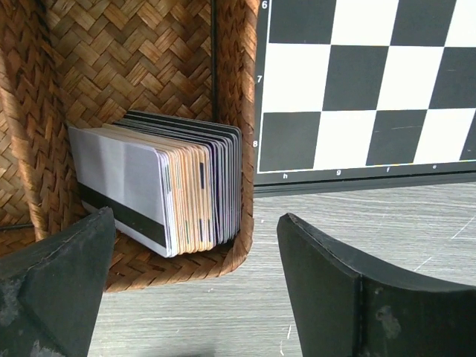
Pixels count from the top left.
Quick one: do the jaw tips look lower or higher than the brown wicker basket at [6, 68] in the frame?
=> lower
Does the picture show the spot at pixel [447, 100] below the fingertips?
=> no
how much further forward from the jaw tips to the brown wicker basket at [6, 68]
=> about 2.0 cm
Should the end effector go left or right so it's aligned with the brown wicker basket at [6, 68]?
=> left
